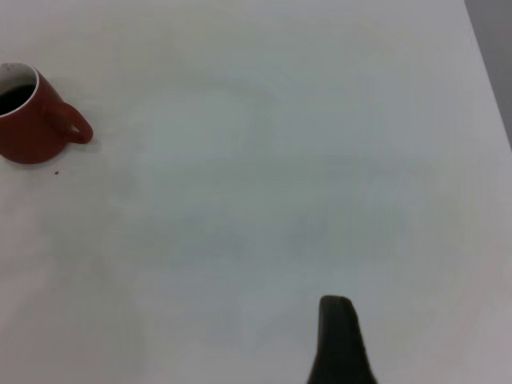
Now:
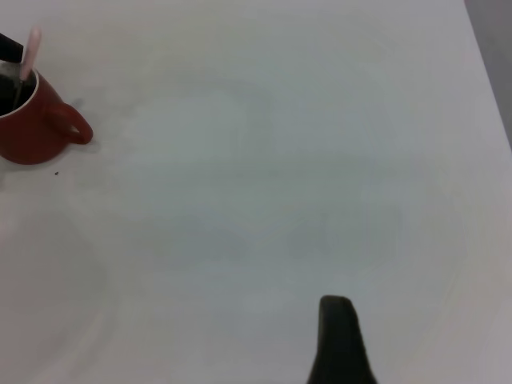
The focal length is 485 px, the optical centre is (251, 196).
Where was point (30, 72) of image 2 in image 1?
[31, 72]
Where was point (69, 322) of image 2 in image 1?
[69, 322]
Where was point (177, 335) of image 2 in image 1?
[176, 335]
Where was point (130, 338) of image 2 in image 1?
[129, 337]
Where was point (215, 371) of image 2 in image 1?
[215, 371]
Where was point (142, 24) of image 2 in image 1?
[142, 23]
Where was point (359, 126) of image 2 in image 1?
[359, 125]
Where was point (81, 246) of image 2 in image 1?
[81, 246]
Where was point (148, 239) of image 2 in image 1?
[148, 239]
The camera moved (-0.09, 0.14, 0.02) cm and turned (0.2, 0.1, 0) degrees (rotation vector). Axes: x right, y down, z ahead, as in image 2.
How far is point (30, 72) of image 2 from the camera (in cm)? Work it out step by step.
In image 1: (31, 72)
Lens distortion: small
With the camera's turn undone = (31, 72) rotated by (-0.2, -0.1, 0) degrees = (30, 74)
Disparity in y = 74 - 72 = 2 px, too small to triangulate
Estimated depth ~ 53.5 cm
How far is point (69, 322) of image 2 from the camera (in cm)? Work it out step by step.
In image 1: (69, 322)
Lens distortion: small
With the camera's turn undone = (69, 322) rotated by (-0.2, -0.1, 0) degrees = (68, 324)
Disparity in y = 324 - 322 = 2 px, too small to triangulate
Estimated depth ~ 48.0 cm
